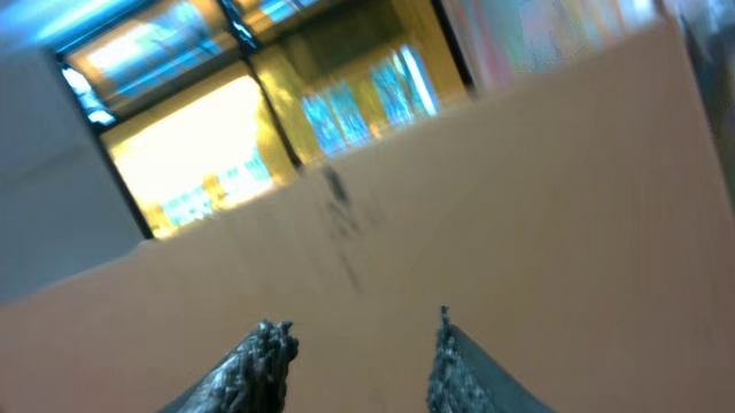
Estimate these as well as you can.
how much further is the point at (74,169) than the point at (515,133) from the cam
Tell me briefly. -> That's about 209.2 cm.
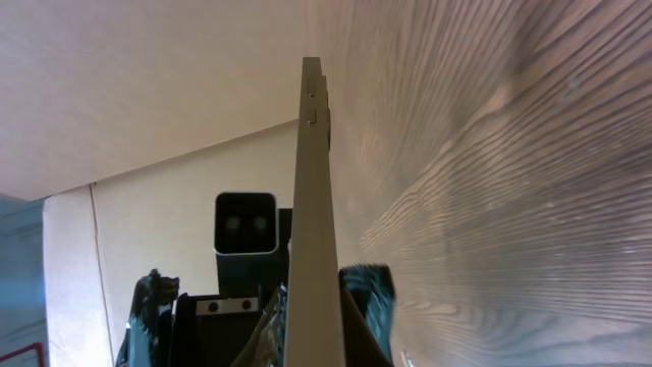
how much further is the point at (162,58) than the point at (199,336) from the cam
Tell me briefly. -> That's about 38.5 cm.
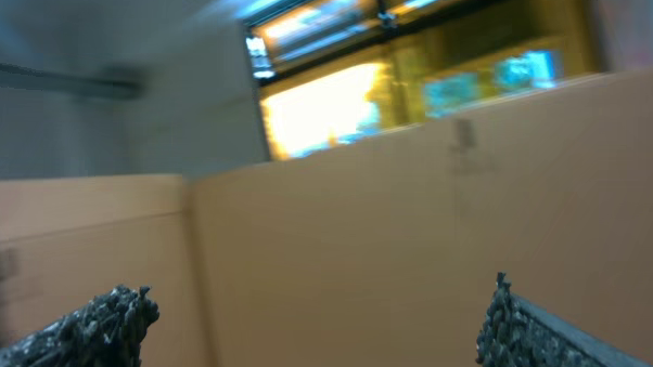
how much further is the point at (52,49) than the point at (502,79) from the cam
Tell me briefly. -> That's about 108.9 cm.
